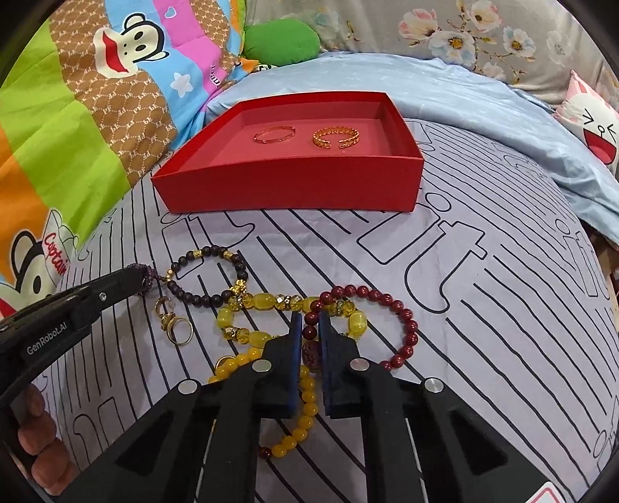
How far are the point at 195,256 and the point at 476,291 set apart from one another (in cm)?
21.1

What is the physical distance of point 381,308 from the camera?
0.138m

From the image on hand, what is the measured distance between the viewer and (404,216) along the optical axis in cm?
18.1

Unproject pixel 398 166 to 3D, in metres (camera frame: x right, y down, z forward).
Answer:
(0.061, -0.065, 0.150)

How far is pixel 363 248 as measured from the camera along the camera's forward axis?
0.167 meters

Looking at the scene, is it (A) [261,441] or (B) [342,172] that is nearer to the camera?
(A) [261,441]

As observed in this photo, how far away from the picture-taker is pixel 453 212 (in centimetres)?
18.0

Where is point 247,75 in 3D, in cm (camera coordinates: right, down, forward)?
(-21.6, -63.3, 61.9)

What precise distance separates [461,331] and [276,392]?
11.6 cm

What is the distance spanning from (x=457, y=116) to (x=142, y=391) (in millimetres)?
517

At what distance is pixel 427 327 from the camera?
126 millimetres

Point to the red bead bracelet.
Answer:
[402, 320]

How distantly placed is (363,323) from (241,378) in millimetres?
82

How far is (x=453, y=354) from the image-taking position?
113mm

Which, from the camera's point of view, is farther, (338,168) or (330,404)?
(338,168)

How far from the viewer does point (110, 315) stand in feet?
0.504

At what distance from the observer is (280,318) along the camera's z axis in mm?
144

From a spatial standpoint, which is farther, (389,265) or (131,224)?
(131,224)
